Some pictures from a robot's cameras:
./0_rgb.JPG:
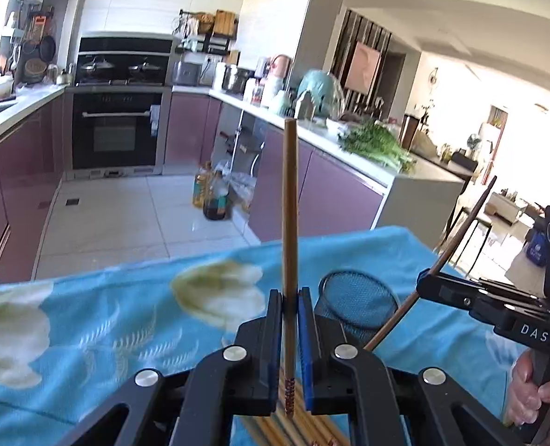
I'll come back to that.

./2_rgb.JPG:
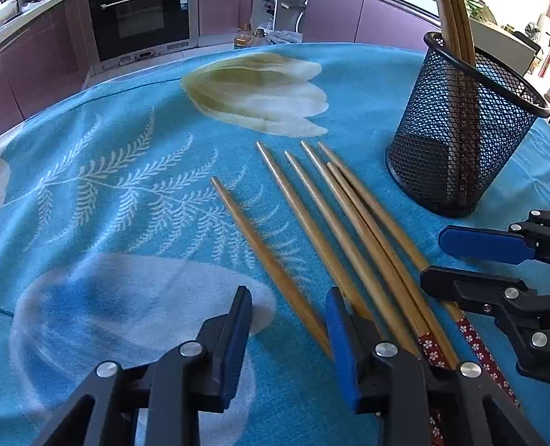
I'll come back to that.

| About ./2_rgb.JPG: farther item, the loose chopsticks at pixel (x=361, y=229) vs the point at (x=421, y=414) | The loose chopsticks at pixel (x=361, y=229). |
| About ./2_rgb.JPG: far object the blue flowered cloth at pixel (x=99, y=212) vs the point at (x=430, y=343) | The blue flowered cloth at pixel (x=99, y=212). |
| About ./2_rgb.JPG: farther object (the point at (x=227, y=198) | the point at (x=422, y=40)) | The point at (x=422, y=40). |
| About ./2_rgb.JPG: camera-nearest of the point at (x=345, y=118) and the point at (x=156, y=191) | The point at (x=156, y=191). |
